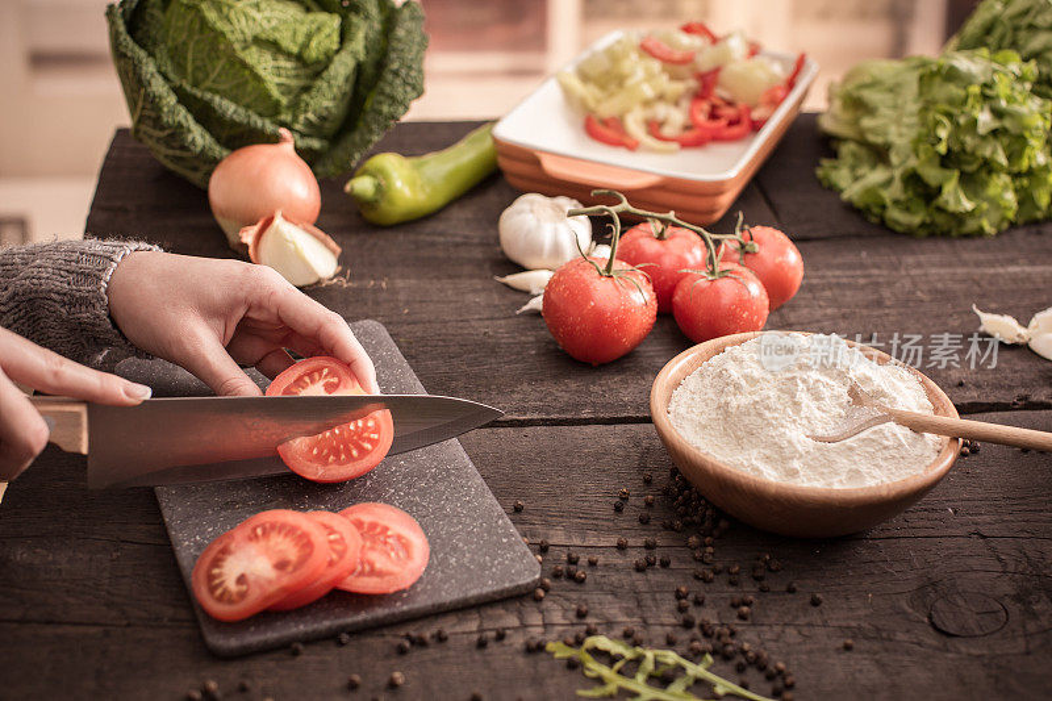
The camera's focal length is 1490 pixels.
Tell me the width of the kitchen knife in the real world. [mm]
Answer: approximately 41 mm
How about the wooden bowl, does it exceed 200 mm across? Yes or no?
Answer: no
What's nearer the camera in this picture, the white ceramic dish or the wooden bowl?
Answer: the wooden bowl
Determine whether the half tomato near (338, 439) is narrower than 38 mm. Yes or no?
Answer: no
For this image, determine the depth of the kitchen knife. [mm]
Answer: approximately 782 mm
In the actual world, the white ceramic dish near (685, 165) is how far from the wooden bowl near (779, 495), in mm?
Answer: approximately 499 mm
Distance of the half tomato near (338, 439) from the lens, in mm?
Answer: approximately 800 mm
